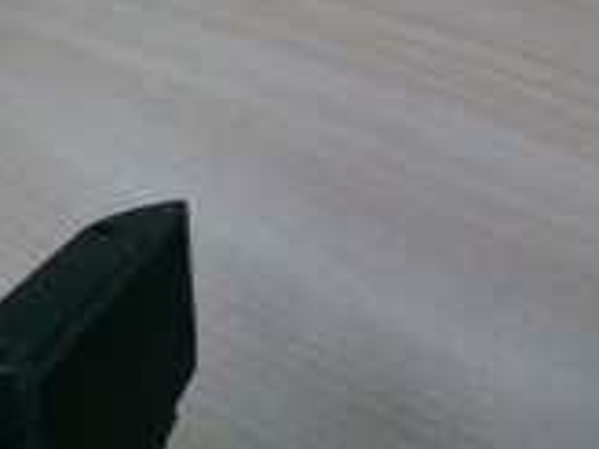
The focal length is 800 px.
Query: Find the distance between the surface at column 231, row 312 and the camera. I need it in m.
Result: 0.133 m
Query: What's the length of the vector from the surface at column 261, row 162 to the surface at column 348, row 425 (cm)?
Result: 5.2 cm
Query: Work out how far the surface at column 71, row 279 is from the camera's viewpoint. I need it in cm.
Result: 7.9 cm
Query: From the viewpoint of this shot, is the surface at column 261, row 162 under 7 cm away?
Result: No
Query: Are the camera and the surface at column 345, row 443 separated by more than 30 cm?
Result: No
